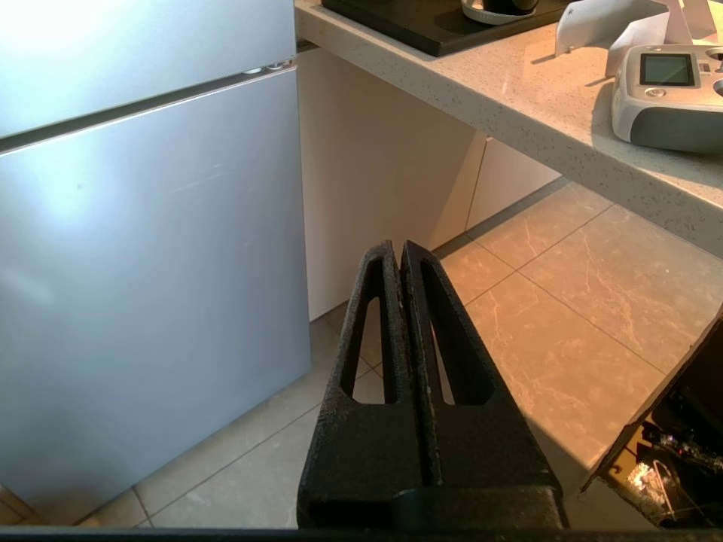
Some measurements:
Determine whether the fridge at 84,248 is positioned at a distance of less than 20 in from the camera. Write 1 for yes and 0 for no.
0
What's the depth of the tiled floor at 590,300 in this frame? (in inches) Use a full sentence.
The tiled floor at 590,300 is at a depth of 53.7 in.
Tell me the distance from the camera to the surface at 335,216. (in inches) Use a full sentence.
Along the camera's viewing axis, the surface at 335,216 is 40.2 in out.
